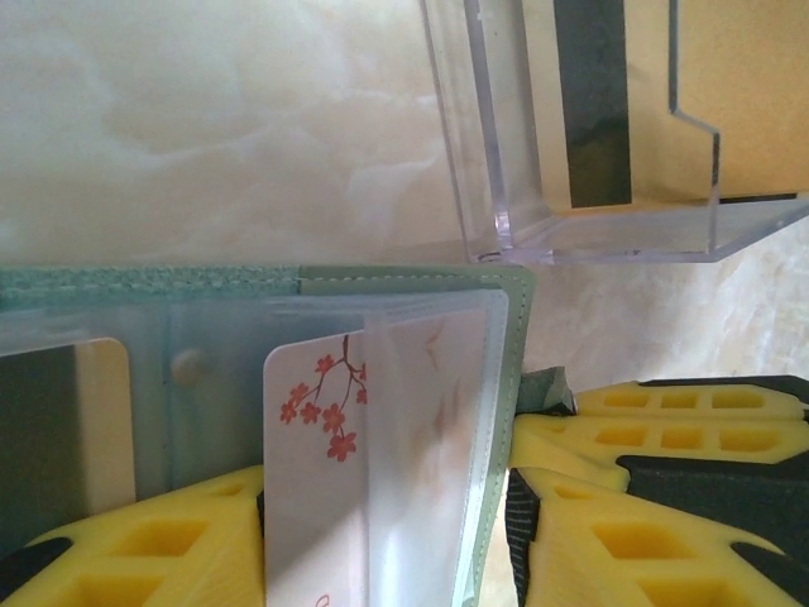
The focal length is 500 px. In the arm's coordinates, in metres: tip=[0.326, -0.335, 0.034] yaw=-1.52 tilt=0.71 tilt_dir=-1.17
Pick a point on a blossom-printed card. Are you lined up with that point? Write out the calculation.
Blossom-printed card: at (317, 481)
Where the gripper would land if lowered straight down: (396, 486)
Offset right in the image ≈ -0.020 m
Offset up in the image ≈ 0.010 m
Image right, in the arm's axes = (cos(yaw), sin(yaw)) = (cos(-1.52), sin(-1.52)) = (0.051, -0.999)
Image up, in the arm's axes = (-sin(yaw), cos(yaw)) = (0.999, 0.051)
Move = offset right · image right + offset up · image up = -0.020 · (0.051, -0.999) + 0.010 · (0.999, 0.051) = (0.009, 0.020) m
New position = tip + move = (0.326, -0.335) + (0.009, 0.020) = (0.335, -0.315) m
Length of the move = √(0.009² + 0.020²) = 0.022 m
Lined up (within 0.02 m)? 0.022 ≥ 0.02, so no
